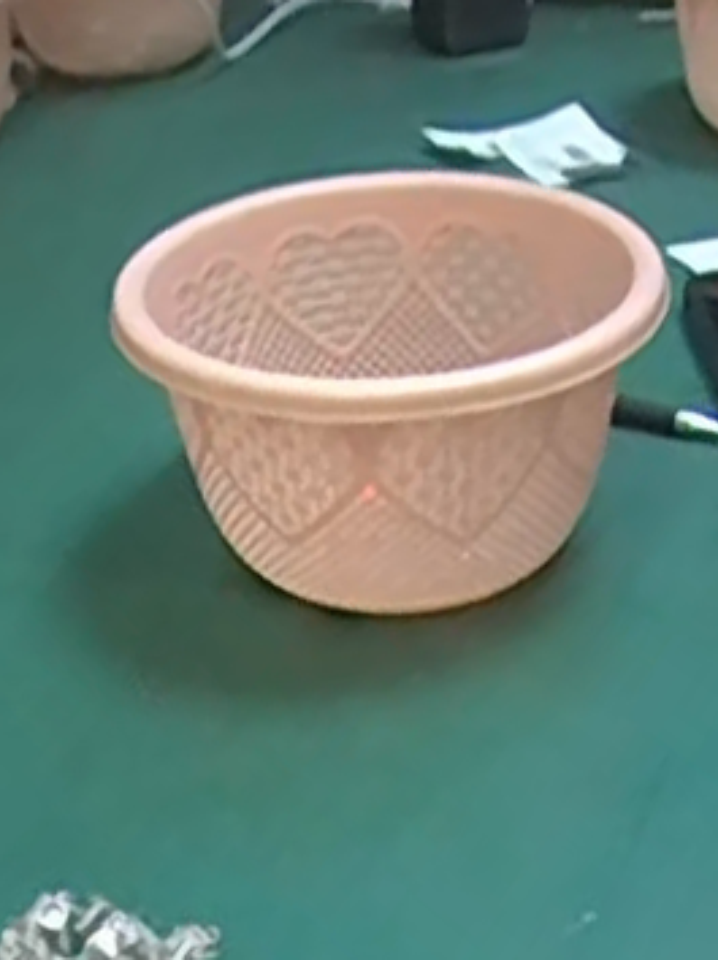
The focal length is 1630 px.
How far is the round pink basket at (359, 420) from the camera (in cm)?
46.8
